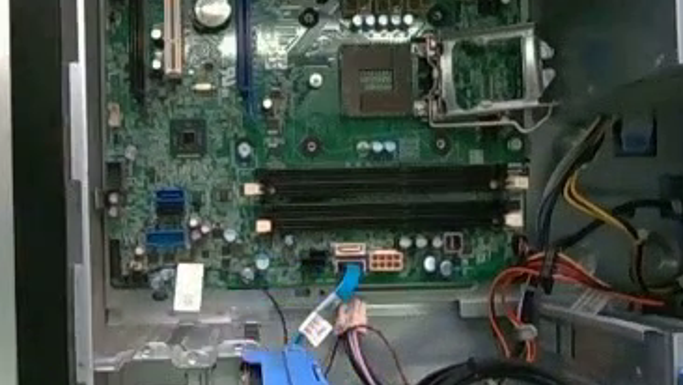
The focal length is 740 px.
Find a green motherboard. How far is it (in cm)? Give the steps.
Location: (314, 62)
Edges: (105, 80), (529, 80)
Size in the image = 529 - 105 = 424 px
True size ≈ 24.2 cm
Distance from the camera = focal length · true size / size in the image = 740 · 24.2 / 424 = 42.2 cm
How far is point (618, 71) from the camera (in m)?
0.34
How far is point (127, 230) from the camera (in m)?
0.43
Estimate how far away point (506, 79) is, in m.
0.43
